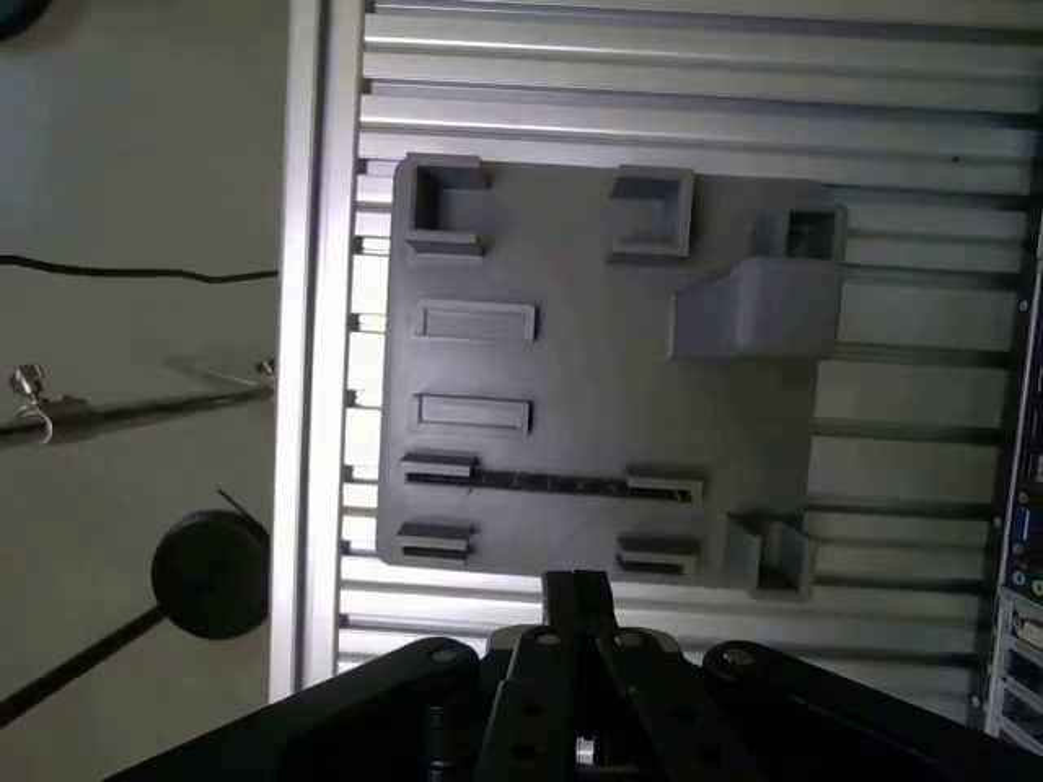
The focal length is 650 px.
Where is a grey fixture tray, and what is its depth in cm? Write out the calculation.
Pixel: (610, 338)
Opposite edges: (387, 354), (814, 390)
Size in pixels = √((814 - 387)² + (390 - 354)²) = 429 px
True size ≈ 21.5 cm
Distance from the camera = focal length · true size / size in pixels = 650 · 21.5 / 429 = 32.6 cm
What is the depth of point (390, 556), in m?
0.330
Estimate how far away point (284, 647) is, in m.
0.341
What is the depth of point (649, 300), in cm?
31.9
